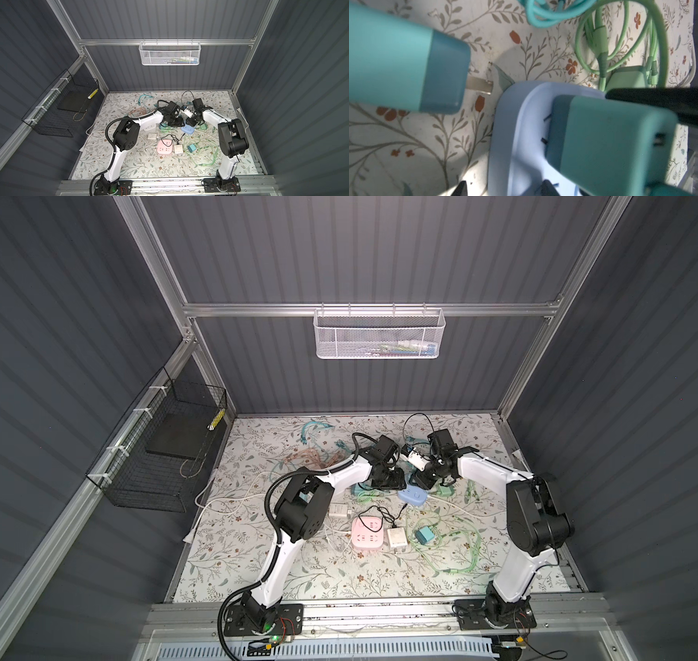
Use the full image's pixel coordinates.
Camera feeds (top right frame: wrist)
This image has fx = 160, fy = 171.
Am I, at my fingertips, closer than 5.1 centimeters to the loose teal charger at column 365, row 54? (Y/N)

N

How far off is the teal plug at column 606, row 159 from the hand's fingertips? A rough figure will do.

It's 6 centimeters.

